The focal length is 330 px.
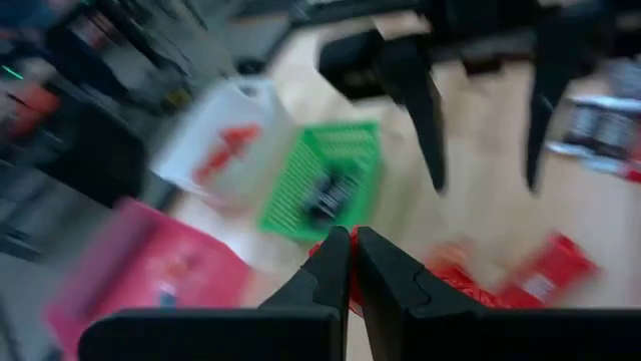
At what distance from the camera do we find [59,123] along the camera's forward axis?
214.9 cm

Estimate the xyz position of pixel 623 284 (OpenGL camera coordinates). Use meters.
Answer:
(0.225, -0.075, -0.240)

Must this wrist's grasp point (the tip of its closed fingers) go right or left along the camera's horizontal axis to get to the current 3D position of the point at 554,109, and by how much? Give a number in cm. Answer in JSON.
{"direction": "right", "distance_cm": 9.9}

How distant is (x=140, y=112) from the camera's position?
314.3 centimetres

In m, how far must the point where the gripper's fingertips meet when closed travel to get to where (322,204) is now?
0.278

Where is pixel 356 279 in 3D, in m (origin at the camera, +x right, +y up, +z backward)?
(0.010, -0.028, -0.094)

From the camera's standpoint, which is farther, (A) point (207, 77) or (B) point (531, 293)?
(A) point (207, 77)

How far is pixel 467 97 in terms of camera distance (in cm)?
40.7

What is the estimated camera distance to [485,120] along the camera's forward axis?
0.377 m

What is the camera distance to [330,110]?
0.514 m

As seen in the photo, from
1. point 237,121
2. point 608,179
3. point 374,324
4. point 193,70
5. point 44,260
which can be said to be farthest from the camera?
point 193,70

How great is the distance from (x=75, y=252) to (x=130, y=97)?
1723mm

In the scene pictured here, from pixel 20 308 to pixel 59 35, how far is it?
81.91 inches

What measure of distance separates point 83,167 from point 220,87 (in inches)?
80.26

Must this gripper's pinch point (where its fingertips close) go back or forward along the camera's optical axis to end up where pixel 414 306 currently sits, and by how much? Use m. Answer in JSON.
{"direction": "back", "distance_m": 0.051}

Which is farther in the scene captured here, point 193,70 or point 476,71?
point 193,70

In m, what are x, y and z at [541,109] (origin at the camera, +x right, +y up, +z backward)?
(0.104, 0.035, -0.153)

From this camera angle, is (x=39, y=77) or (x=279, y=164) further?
(x=39, y=77)

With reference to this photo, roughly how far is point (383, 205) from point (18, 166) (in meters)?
2.834

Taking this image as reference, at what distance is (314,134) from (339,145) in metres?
0.035

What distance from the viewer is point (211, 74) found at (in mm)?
3050

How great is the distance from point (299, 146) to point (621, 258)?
0.326 meters

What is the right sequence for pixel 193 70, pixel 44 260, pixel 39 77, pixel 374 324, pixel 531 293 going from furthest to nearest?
pixel 193 70 > pixel 44 260 > pixel 39 77 > pixel 531 293 > pixel 374 324

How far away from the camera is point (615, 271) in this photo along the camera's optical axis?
24.7cm

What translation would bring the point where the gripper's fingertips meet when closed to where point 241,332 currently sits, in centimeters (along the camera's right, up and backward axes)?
(-1.9, 0.3, 7.4)

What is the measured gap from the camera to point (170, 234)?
0.508 m

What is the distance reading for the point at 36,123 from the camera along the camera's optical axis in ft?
7.276
